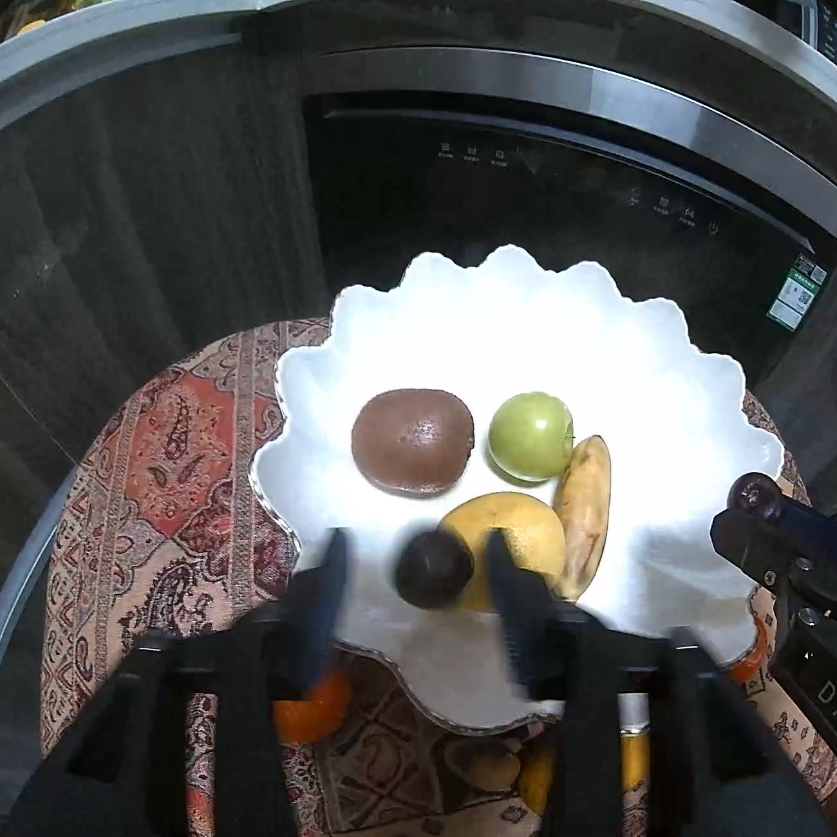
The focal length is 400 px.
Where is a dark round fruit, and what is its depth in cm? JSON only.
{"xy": [434, 570], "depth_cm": 13.6}
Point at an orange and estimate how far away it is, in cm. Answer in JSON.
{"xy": [301, 722], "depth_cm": 12.9}
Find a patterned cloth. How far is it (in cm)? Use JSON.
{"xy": [165, 539], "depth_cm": 20.4}
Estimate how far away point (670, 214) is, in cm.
27.3
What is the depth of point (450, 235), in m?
0.403
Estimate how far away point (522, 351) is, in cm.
26.7
